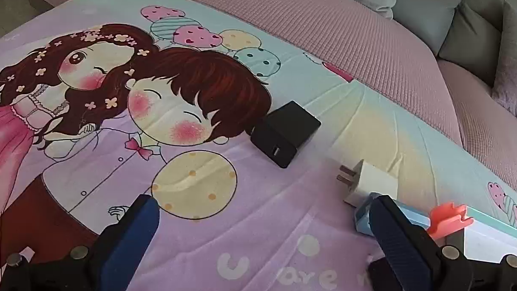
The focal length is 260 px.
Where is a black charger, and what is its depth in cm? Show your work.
Position in the image: (281, 133)
Endpoints: (266, 116), (301, 145)
Span in the image = sqrt((301 - 266)^2 + (145 - 116)^2) = 45 px
Actual span: about 3.8 cm
Distance from the camera = focal length * actual span / span in the image = 260 * 3.8 / 45 = 22.0 cm
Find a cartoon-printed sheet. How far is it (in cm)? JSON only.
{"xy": [127, 91], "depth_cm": 22.7}
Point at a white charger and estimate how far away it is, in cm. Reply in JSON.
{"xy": [364, 180], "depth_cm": 20.7}
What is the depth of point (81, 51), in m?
0.239
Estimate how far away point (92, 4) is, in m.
0.315
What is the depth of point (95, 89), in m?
0.218
